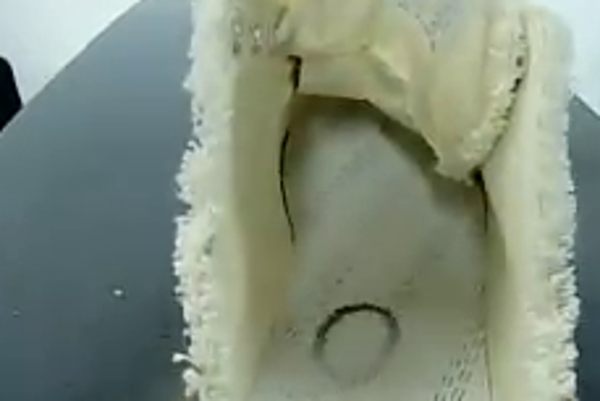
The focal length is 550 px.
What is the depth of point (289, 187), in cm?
21.3
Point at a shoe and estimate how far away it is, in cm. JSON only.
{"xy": [375, 286], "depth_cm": 17.3}
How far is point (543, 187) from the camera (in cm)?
10.6
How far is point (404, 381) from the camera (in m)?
0.144
